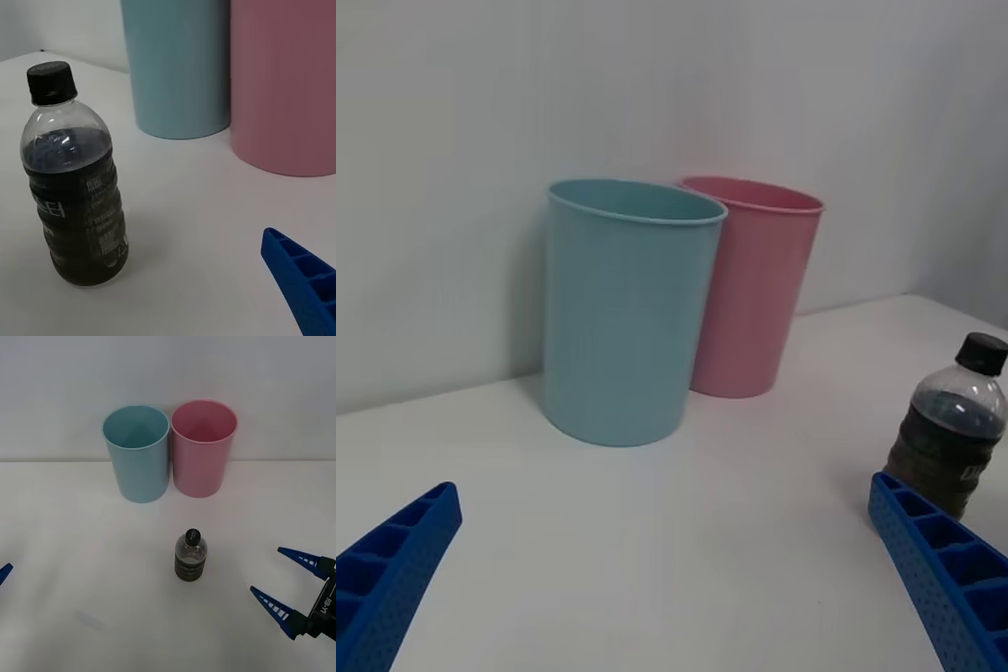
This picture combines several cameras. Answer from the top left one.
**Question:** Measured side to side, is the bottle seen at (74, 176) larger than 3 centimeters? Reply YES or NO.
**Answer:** YES.

